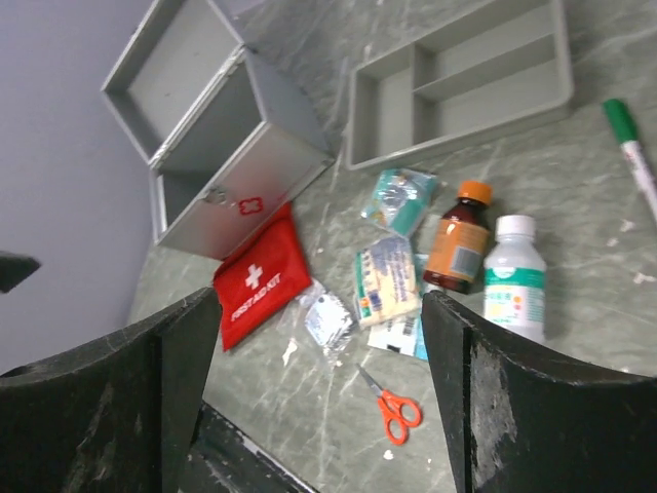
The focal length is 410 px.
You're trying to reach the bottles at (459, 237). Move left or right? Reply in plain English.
Looks like right.
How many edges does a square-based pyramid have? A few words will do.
Eight edges
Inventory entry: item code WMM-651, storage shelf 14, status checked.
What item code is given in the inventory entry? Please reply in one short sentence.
The item code is WMM-651.
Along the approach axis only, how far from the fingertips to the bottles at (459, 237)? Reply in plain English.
14.2 cm more.
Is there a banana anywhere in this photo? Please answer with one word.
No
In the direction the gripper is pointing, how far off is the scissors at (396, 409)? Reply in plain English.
The scissors at (396, 409) are 4.2 cm ahead.
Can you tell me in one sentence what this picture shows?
First-aid supplies, including a red pouch, two bottles, small plastic packets and orange-handled scissors, lie on a grey surface beside an open metal box and a grey divided tray, with dark gripper fingers in the foreground.
